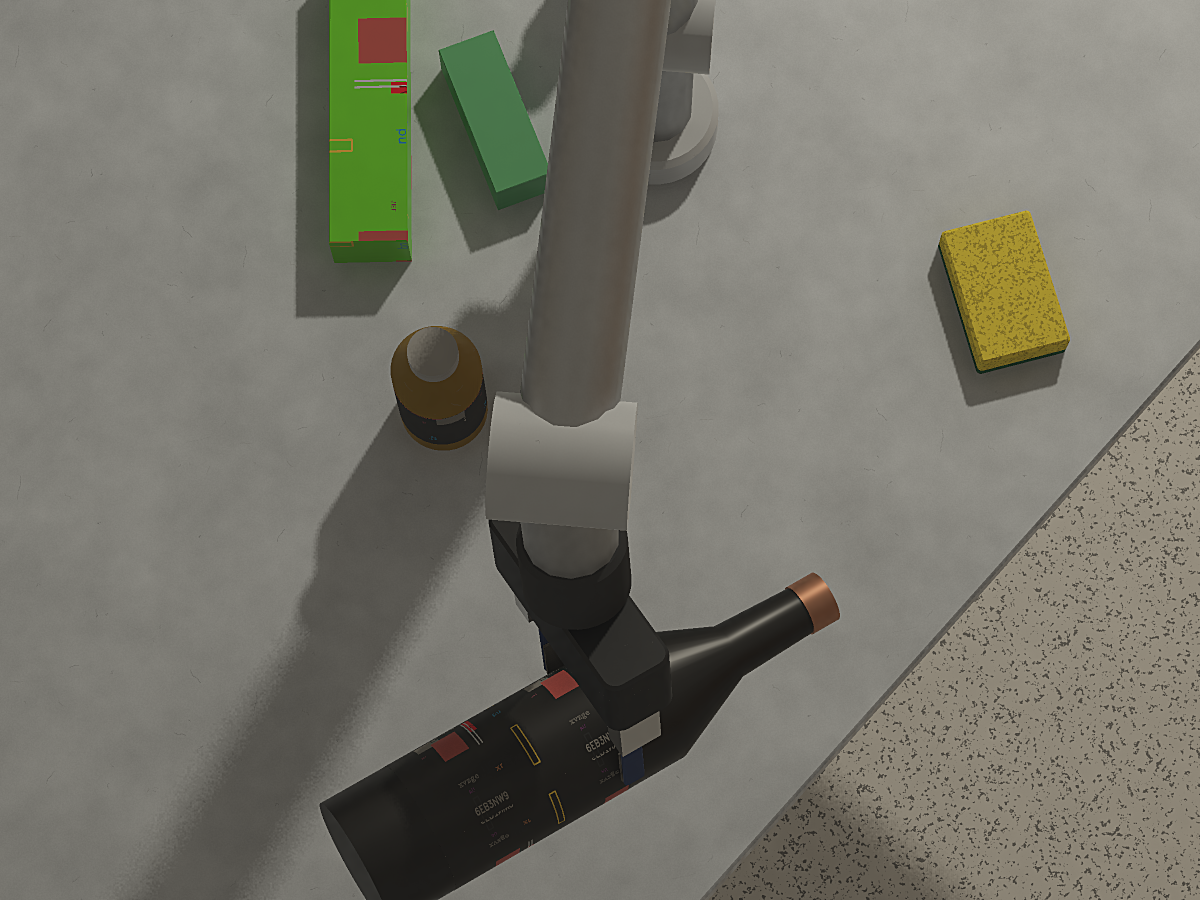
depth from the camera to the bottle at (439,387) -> 1.88 m
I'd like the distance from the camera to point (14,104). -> 2.04 m
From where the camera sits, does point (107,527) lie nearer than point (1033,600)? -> yes
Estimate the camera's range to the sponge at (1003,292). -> 1.98 m
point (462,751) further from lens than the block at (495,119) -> no
